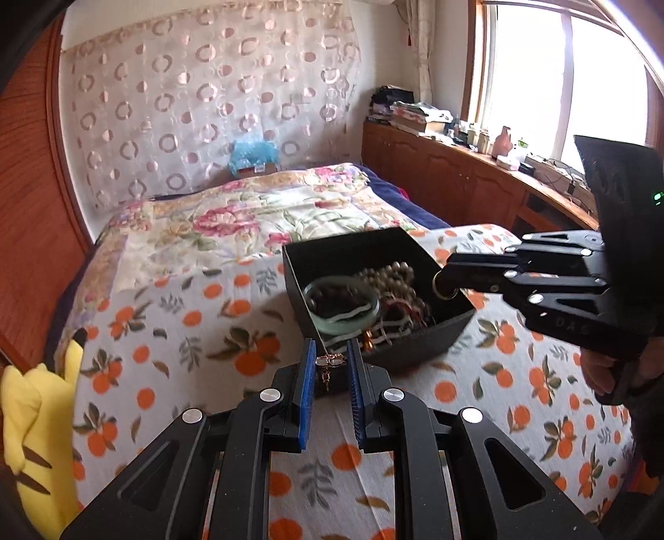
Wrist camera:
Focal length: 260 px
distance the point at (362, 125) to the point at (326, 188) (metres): 1.22
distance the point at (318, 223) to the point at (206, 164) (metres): 1.32
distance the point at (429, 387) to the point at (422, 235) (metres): 0.23
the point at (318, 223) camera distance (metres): 0.94
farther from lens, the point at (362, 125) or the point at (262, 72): point at (362, 125)
